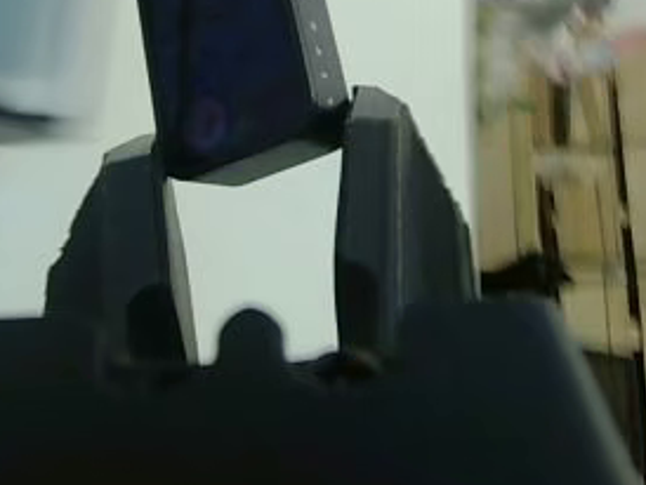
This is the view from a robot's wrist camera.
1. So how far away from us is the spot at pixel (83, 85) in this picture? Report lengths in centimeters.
16.2 cm
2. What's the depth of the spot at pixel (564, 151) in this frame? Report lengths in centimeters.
290.3 cm
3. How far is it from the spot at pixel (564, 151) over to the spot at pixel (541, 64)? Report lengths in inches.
15.2 in
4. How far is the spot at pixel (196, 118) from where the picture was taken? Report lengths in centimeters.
10.8 cm
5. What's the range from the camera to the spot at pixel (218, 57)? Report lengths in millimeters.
108 mm
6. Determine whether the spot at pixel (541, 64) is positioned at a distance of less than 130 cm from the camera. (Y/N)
N
